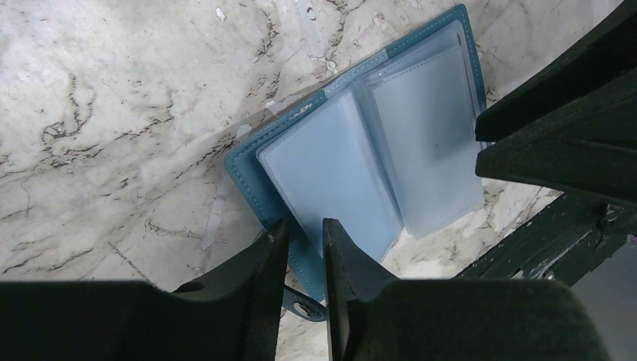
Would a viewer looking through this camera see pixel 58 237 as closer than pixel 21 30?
No

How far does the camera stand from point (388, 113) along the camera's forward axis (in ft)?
0.55

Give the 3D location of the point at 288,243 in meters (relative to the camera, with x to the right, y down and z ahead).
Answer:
(-0.015, 0.026, 0.143)

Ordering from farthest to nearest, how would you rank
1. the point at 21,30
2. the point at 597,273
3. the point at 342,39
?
1. the point at 597,273
2. the point at 342,39
3. the point at 21,30

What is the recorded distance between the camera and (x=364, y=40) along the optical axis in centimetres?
16.3

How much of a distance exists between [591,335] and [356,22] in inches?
6.23

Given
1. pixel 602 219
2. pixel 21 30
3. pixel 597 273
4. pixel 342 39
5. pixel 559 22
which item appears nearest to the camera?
pixel 21 30

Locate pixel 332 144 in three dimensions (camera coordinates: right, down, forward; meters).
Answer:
(0.005, -0.019, 0.156)

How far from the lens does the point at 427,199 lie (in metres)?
0.19

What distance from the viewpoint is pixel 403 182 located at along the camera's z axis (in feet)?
0.60

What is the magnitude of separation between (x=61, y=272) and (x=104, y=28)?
9.9 centimetres

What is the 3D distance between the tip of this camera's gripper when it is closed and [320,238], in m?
0.01

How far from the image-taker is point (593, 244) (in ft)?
1.10

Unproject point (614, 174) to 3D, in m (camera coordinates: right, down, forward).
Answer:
(0.117, -0.004, 0.129)

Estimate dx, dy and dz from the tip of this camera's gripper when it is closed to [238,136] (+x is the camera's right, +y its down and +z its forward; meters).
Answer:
(-0.031, -0.041, 0.000)

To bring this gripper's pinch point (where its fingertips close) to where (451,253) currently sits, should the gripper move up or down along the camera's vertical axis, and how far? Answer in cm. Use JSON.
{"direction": "down", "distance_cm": 3.3}

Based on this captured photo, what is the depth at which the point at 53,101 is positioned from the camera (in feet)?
0.38

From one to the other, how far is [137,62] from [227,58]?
0.03m

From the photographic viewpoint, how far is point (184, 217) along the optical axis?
0.490 ft

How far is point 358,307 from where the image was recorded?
4.2cm

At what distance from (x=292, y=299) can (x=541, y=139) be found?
134mm

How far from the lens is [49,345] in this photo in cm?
2.9

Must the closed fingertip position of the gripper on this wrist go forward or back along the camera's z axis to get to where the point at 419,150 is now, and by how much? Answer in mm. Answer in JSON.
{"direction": "forward", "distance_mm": 29}

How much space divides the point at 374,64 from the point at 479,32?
79 millimetres

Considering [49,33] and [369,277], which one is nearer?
[369,277]

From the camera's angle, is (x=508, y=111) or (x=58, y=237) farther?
(x=508, y=111)

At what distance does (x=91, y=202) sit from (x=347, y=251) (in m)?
0.11
